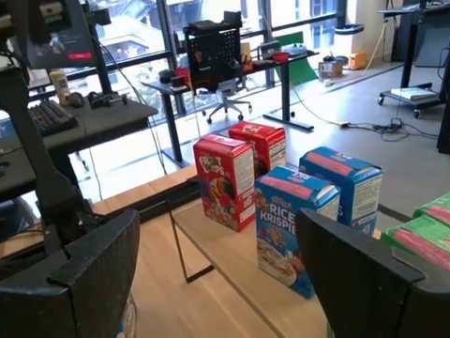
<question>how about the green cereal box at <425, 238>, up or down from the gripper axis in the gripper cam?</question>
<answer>Down</answer>
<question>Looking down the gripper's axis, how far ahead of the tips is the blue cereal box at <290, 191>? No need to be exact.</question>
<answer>Approximately 164 millimeters</answer>
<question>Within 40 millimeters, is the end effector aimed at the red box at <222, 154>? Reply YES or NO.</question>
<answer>NO</answer>
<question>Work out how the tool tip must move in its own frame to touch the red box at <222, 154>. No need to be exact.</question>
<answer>Right by 27 millimeters / down by 64 millimeters / forward by 276 millimeters</answer>
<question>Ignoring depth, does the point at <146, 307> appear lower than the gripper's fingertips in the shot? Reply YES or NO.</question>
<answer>YES</answer>
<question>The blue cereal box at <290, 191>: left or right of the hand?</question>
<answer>Right</answer>
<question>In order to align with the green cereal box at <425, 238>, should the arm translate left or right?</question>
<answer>Right</answer>
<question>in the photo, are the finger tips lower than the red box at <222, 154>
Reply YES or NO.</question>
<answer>YES</answer>
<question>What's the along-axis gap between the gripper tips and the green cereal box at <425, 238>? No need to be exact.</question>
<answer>Approximately 80 millimeters</answer>
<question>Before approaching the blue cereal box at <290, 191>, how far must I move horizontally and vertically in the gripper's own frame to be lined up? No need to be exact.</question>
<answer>Right by 80 millimeters / down by 64 millimeters</answer>
